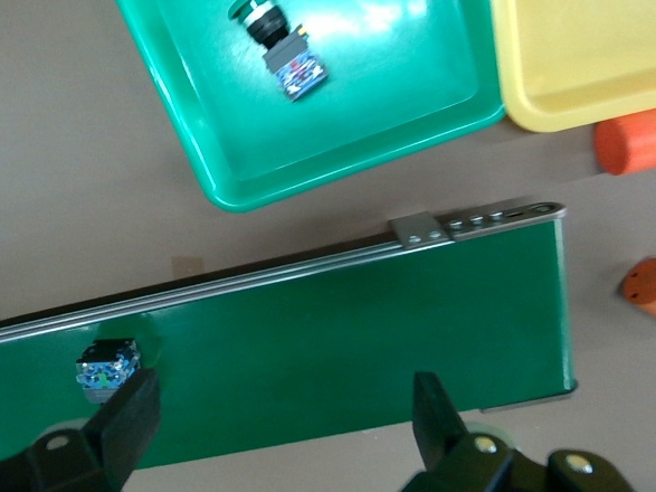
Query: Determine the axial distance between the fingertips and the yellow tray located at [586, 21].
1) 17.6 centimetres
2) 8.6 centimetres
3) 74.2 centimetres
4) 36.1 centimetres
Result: 1
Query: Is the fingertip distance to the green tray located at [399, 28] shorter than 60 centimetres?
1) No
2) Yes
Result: 2
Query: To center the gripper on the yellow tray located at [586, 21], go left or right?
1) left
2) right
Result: 2
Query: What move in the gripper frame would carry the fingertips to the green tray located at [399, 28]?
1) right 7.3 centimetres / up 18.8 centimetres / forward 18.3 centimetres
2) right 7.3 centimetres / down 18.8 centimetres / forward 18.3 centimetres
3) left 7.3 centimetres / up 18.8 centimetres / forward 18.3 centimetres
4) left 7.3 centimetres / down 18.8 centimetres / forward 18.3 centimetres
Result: 1
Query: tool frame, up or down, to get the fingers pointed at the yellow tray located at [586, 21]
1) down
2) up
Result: 2
